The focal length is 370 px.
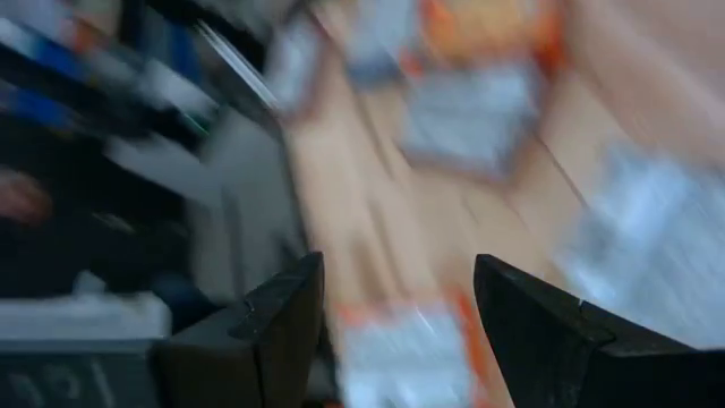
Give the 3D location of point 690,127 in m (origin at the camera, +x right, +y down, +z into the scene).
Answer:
(0.195, -0.048, 0.220)

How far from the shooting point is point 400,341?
29.7 cm

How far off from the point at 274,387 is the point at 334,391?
331mm

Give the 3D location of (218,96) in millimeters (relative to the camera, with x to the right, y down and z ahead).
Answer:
(-307, -227, 756)

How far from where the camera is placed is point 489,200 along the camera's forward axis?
301 millimetres

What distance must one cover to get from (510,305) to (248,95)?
0.700m

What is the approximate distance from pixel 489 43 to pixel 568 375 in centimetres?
29.4

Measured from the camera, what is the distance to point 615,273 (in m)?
0.202

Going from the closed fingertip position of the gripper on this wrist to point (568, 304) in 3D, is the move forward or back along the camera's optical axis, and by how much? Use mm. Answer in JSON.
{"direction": "back", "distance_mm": 36}

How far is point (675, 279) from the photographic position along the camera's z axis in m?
0.184

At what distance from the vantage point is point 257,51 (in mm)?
622

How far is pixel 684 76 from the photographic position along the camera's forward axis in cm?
22.7

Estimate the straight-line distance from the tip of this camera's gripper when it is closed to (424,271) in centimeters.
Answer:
22.8

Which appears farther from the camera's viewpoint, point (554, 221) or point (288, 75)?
point (288, 75)

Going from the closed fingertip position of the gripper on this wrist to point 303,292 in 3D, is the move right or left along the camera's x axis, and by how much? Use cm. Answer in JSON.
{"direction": "left", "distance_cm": 2.5}

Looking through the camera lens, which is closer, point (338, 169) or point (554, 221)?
point (554, 221)

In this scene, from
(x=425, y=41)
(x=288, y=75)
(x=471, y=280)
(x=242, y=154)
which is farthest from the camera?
(x=242, y=154)

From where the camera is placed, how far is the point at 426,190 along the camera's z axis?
0.350 metres

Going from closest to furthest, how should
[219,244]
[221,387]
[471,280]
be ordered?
1. [221,387]
2. [471,280]
3. [219,244]

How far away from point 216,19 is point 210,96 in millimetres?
228

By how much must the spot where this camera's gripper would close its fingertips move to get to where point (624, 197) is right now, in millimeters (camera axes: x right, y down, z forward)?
(135, -24, 97)

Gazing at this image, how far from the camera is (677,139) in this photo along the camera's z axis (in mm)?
222

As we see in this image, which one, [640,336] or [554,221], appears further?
[554,221]

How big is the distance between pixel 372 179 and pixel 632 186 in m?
0.248

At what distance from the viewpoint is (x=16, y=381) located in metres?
0.035

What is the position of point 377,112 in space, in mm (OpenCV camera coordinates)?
(13, -109, 425)
